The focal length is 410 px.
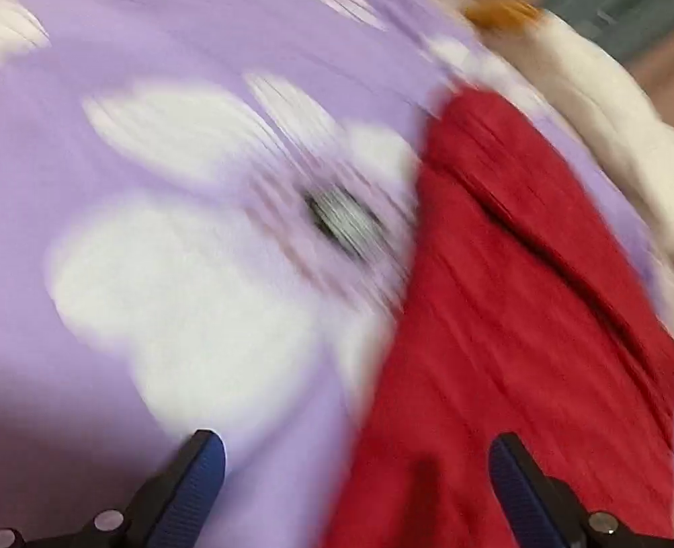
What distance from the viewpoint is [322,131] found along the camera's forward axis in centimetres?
26.3

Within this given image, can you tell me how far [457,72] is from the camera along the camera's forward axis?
57.1 centimetres

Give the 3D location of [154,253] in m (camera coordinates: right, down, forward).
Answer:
(-0.068, -0.009, 0.144)

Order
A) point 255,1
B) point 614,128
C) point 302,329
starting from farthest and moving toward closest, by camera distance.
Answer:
1. point 614,128
2. point 255,1
3. point 302,329

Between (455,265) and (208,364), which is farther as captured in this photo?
(455,265)

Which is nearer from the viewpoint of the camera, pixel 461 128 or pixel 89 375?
pixel 89 375

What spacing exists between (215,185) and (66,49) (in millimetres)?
132

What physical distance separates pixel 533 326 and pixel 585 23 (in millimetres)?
1321

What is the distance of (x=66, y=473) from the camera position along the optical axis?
0.084 m

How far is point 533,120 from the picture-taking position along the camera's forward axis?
0.576 meters

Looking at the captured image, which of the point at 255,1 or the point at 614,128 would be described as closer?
the point at 255,1

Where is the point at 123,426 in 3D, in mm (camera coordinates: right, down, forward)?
(-63, 42, 103)

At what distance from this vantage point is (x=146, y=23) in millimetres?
228

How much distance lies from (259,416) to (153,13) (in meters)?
0.288

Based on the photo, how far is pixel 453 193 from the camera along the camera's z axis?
0.250 m

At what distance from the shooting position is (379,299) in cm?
20.2

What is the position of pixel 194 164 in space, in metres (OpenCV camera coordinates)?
(-0.066, -0.052, 0.181)

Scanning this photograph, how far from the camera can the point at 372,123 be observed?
31.6cm

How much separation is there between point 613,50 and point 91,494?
60.05 inches

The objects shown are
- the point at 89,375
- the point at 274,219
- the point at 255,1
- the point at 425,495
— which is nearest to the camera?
the point at 89,375

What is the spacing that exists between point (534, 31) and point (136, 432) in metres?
0.769

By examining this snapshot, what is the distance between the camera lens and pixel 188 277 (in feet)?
0.486

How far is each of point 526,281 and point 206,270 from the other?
0.185 metres
